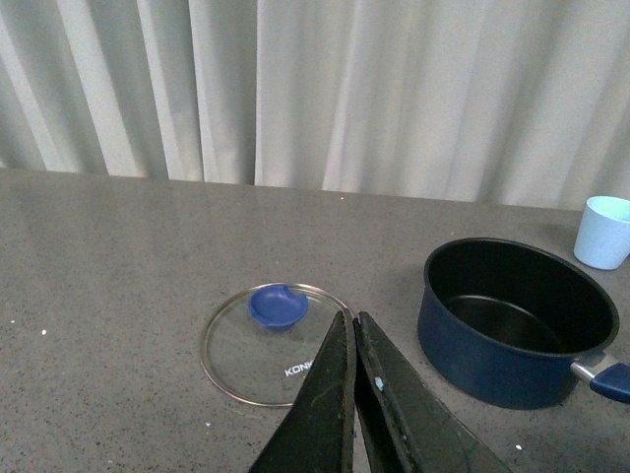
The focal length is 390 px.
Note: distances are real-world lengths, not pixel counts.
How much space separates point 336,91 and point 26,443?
0.59 meters

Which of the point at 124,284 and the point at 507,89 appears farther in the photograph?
the point at 507,89

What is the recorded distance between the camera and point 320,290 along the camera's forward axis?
0.48 metres

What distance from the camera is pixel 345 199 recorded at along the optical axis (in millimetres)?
711

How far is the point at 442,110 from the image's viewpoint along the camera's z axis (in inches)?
24.43

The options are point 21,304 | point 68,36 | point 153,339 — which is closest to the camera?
point 153,339

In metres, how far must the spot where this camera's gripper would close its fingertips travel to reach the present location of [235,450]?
0.27

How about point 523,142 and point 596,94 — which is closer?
point 596,94

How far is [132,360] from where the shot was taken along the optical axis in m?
0.39

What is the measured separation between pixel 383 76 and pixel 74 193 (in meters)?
0.59

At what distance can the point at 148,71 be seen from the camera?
0.67 metres

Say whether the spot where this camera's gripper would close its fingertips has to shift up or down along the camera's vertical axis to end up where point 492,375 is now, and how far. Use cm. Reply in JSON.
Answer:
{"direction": "down", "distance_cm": 9.3}

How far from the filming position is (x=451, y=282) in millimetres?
459

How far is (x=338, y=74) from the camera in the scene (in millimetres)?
631

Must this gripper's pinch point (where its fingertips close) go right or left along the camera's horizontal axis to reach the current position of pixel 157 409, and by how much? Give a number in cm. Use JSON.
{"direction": "left", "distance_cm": 14.8}

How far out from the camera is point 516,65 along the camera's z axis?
58.4cm

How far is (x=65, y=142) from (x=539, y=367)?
851mm

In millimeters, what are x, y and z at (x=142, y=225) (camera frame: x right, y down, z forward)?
(-276, -28, 627)

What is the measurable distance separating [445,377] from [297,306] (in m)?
0.16

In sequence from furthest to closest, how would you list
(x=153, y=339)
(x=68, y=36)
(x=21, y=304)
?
(x=68, y=36), (x=21, y=304), (x=153, y=339)

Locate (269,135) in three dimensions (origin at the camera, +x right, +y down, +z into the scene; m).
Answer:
(-0.079, -0.188, 0.688)

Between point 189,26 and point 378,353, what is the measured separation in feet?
2.28

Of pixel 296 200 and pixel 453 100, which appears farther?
pixel 296 200

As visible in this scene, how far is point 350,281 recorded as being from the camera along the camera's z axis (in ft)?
1.67

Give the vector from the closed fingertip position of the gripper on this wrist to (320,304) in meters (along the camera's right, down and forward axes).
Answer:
(-0.001, 0.052, 0.368)

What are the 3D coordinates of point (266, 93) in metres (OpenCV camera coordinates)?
(-0.079, -0.246, 0.644)

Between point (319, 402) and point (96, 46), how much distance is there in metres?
0.74
